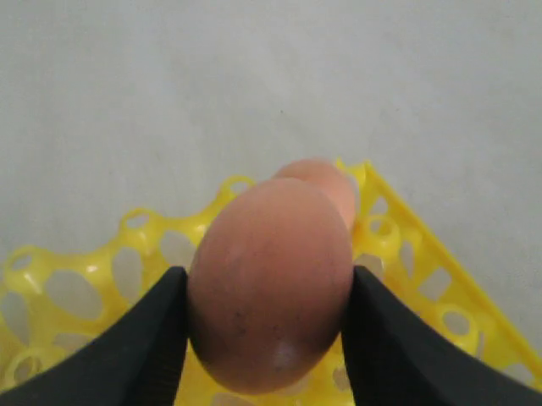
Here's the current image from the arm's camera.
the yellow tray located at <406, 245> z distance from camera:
20 cm
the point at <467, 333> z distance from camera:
16 cm
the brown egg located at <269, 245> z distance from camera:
10 cm
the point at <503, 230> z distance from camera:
24 cm
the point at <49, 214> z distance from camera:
25 cm
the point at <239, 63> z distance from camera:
36 cm
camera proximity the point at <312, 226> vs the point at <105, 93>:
the point at <312, 226>
